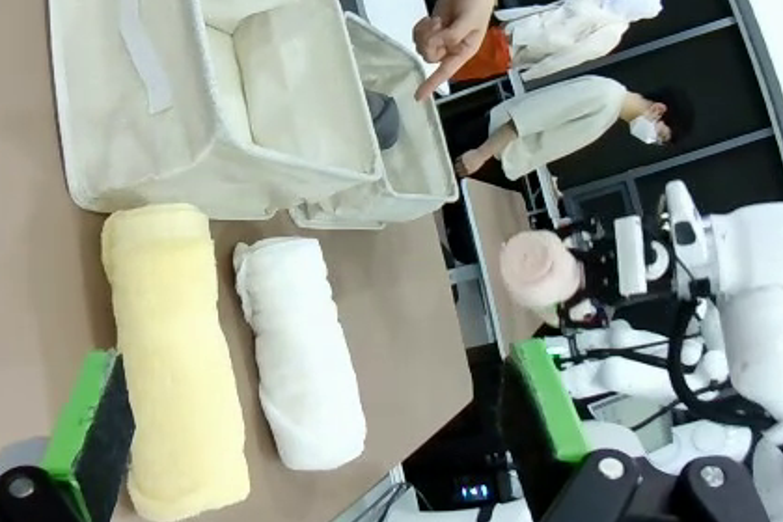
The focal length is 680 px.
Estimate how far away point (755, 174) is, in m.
3.73
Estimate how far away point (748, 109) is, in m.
3.78
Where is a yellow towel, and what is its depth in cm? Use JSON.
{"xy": [189, 470], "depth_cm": 39.2}
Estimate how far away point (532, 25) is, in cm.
323.9
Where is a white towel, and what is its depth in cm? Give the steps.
Pixel: (310, 396)
Edges: (277, 239), (325, 469)
Size in pixels = sqrt((325 - 277)**2 + (469 - 239)**2) = 235 px
Physical size ~ 20.6 cm
Distance from the camera = focal length * physical size / size in pixels = 680 * 20.6 / 235 = 59.6 cm
